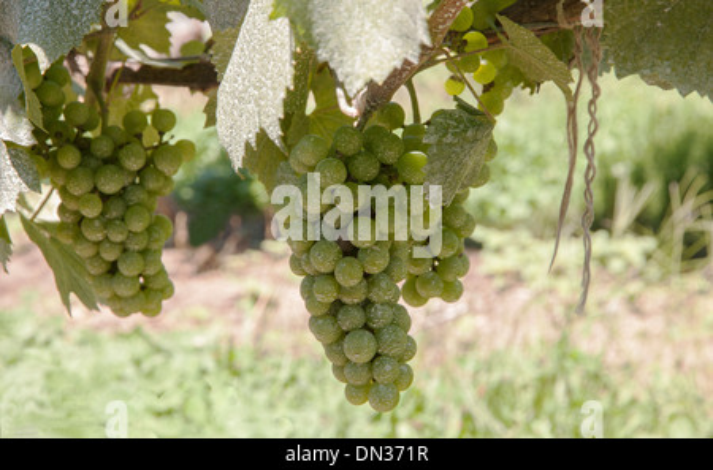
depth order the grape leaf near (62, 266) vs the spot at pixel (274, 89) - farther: the grape leaf near (62, 266)
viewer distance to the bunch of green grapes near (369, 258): 58.3 cm
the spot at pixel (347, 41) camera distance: 48.9 cm
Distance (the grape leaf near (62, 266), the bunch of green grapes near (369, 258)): 26.3 cm
